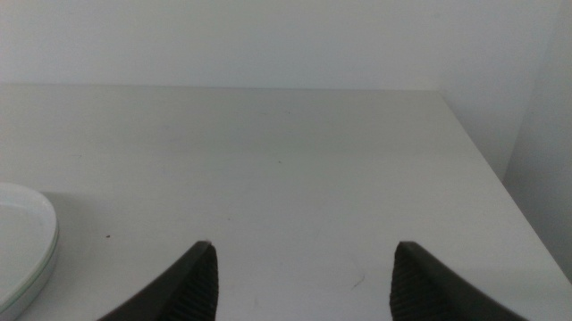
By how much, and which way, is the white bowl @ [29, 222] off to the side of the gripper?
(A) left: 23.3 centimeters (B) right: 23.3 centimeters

A

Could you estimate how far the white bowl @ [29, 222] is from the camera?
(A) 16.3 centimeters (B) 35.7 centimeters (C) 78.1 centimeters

B

